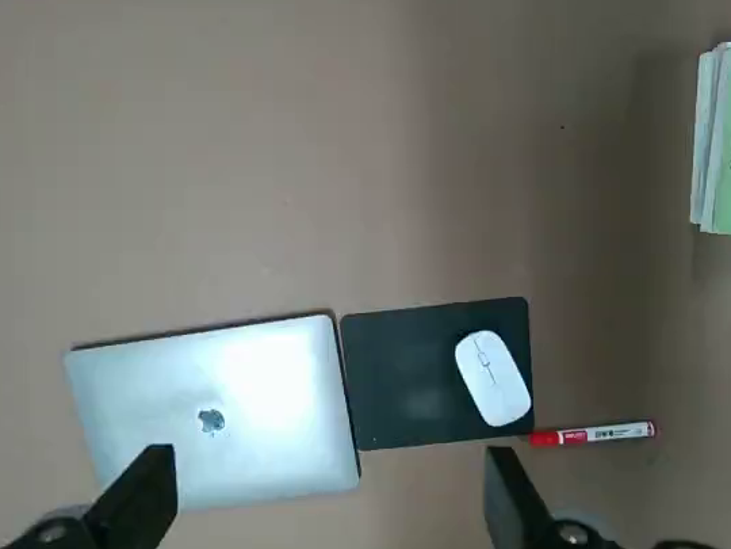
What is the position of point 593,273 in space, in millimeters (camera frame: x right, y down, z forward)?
(249, -1, 573)

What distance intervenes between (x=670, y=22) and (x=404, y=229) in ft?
1.114

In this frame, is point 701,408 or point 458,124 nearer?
point 458,124

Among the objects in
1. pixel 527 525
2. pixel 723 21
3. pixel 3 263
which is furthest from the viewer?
pixel 3 263

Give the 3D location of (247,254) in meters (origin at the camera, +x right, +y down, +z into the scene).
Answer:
(-0.128, -0.022, 0.569)

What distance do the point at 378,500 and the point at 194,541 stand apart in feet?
0.754

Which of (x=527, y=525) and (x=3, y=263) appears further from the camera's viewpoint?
(x=3, y=263)

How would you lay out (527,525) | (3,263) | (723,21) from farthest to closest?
1. (3,263)
2. (723,21)
3. (527,525)

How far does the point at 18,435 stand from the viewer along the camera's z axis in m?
0.603

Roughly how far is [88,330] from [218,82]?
1.010 ft

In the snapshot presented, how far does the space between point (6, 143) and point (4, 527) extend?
1.493 feet

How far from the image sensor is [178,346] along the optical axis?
0.576 metres

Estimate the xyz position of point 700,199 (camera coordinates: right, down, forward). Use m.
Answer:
(0.350, -0.078, 0.548)

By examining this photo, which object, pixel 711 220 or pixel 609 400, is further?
pixel 609 400

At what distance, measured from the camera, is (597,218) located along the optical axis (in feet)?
1.849

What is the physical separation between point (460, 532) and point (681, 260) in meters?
0.401

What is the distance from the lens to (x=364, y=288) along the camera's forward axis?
0.575 metres

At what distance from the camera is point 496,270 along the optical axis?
572 millimetres

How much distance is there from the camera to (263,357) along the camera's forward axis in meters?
0.578

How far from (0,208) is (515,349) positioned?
0.581 m

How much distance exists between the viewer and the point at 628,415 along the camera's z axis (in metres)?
0.599

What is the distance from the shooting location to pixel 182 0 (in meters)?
0.528

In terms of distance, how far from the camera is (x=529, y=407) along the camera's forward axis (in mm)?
596
